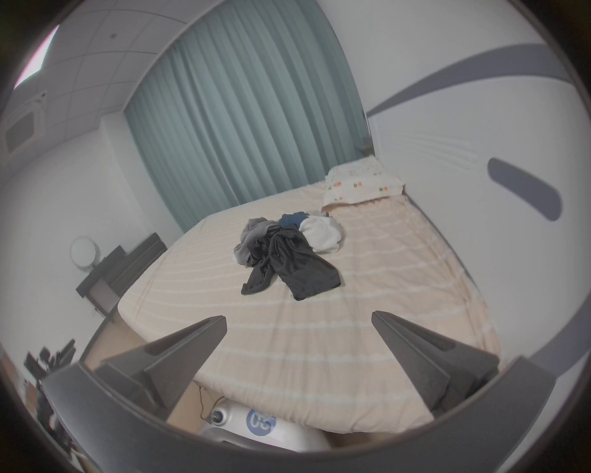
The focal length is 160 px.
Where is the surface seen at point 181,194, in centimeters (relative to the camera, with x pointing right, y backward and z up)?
(-186.7, -225.6, 69.3)

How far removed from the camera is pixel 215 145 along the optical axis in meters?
1.683

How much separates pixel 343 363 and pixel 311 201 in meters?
0.890

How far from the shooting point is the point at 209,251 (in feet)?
3.080

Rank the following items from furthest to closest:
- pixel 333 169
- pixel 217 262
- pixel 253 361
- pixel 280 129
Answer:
1. pixel 280 129
2. pixel 333 169
3. pixel 217 262
4. pixel 253 361

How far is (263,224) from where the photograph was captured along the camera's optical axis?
662mm

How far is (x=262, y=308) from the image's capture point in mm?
451

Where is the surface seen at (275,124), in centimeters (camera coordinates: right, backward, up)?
(-19.9, -142.6, 114.9)

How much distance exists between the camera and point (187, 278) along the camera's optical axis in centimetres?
75.4

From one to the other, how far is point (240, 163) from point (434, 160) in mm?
1895

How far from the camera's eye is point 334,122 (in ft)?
4.377

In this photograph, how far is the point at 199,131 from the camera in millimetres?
1601

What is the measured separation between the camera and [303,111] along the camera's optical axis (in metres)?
1.302

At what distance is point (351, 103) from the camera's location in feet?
3.868

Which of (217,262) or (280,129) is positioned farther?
(280,129)

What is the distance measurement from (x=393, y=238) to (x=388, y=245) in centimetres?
4.3

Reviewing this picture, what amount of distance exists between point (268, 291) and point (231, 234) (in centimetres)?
68.3

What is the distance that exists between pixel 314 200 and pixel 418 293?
2.711ft

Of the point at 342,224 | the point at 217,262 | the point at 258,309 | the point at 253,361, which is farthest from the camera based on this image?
the point at 217,262

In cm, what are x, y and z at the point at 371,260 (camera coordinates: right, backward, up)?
(23.3, -45.4, -7.2)

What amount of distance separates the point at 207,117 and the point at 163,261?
1.683 meters

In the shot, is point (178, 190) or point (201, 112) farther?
point (178, 190)

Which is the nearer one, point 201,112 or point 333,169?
point 333,169
